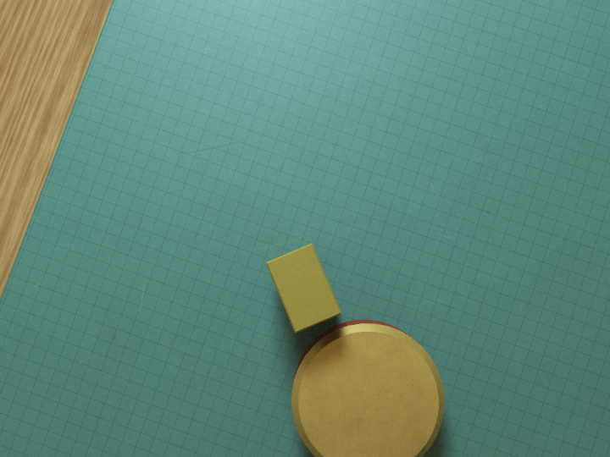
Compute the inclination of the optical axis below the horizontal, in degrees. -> 86 deg
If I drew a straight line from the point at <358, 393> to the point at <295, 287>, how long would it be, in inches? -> 2.9 inches
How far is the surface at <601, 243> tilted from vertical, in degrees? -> 90 deg
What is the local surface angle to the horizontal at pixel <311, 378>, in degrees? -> 0 deg
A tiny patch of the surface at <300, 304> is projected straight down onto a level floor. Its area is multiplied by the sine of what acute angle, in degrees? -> 90 deg
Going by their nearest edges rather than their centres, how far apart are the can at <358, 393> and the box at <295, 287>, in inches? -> 0.4 inches
